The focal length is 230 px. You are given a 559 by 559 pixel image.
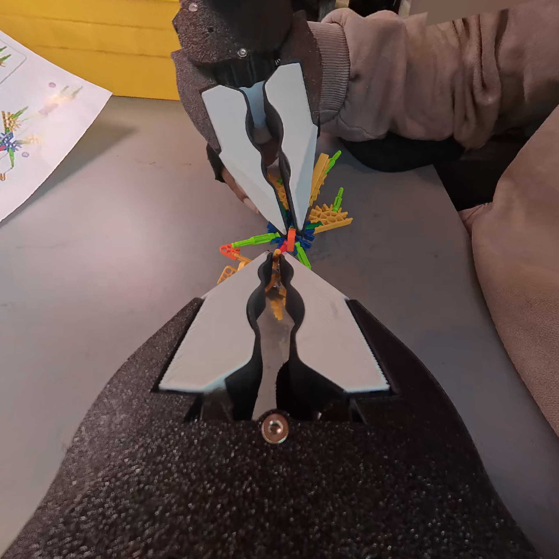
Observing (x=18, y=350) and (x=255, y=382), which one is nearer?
(x=255, y=382)

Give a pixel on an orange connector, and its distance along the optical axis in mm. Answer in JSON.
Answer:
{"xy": [291, 239], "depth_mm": 145}

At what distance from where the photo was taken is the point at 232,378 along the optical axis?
6.7cm

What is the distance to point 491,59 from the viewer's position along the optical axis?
8.69 inches

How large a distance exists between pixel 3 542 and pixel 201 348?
0.174 meters

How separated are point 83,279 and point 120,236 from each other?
0.163 ft

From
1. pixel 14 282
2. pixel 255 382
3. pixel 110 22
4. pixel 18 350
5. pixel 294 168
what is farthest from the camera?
pixel 110 22

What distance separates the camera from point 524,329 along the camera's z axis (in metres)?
0.180

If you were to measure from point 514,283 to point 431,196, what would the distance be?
0.443 ft

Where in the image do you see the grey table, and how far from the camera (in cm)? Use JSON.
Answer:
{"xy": [90, 287], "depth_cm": 19.6}

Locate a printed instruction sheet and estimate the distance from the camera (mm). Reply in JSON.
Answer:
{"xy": [45, 121], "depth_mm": 254}

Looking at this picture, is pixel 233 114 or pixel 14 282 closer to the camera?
pixel 233 114

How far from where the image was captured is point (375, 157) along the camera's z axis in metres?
0.287

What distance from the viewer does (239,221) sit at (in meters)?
0.242

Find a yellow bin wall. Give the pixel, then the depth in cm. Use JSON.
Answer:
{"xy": [90, 45], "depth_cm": 28.2}

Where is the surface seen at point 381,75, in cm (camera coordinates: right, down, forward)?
(10.0, -19.9, 22.9)

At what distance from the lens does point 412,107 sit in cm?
25.0

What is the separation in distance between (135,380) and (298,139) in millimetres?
147

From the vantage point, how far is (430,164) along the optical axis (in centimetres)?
30.7

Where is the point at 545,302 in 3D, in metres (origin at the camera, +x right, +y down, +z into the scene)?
(0.195, 0.017, 0.172)

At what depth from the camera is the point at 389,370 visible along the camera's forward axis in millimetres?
69
